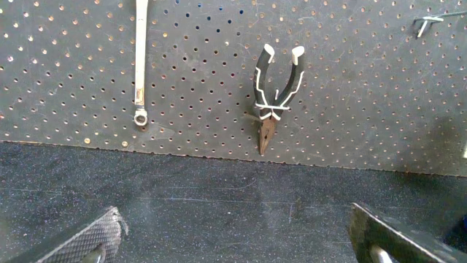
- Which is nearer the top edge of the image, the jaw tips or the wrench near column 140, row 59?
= the wrench near column 140, row 59
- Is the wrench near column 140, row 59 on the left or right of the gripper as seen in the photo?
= left
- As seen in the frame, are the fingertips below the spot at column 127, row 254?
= no
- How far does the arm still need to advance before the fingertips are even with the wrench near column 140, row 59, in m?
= 0.241
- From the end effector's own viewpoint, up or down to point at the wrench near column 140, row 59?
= up
